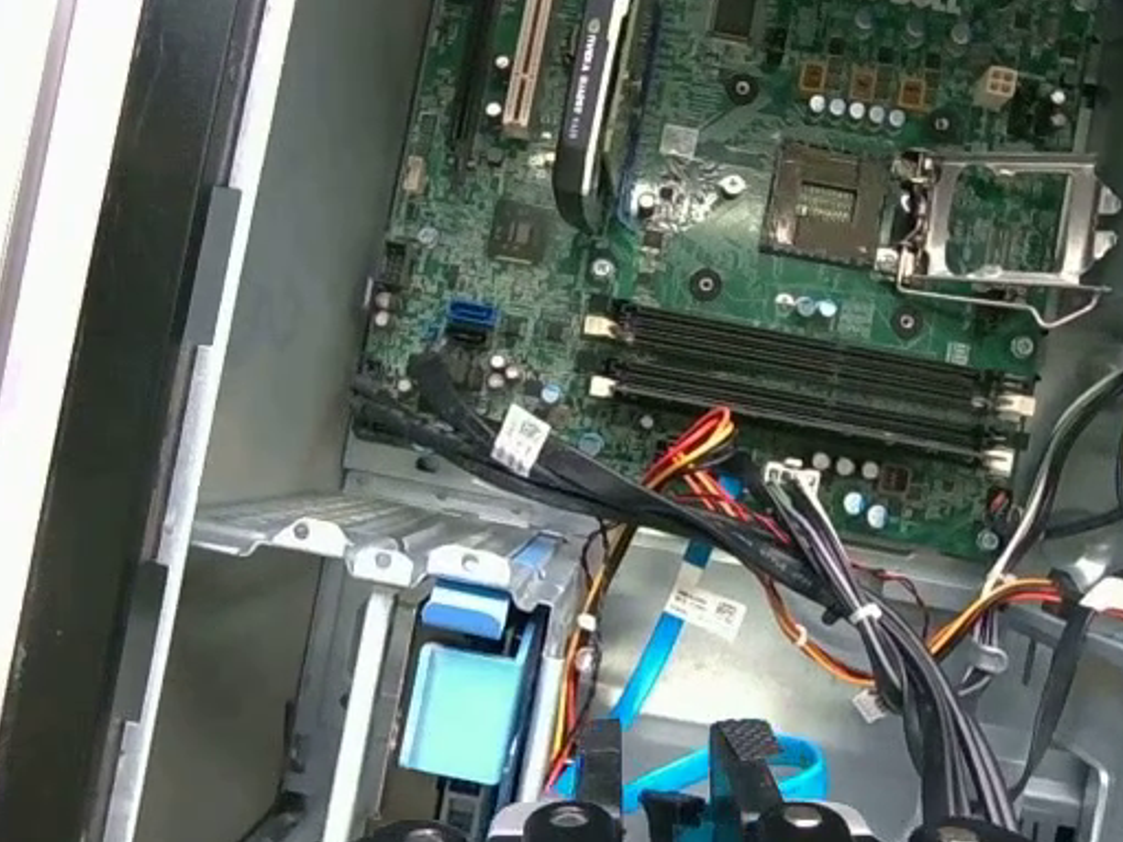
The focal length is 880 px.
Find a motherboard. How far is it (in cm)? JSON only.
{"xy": [794, 172], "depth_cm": 32.4}
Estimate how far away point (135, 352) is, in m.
0.168
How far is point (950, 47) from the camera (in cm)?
32.2
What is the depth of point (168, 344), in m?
0.169
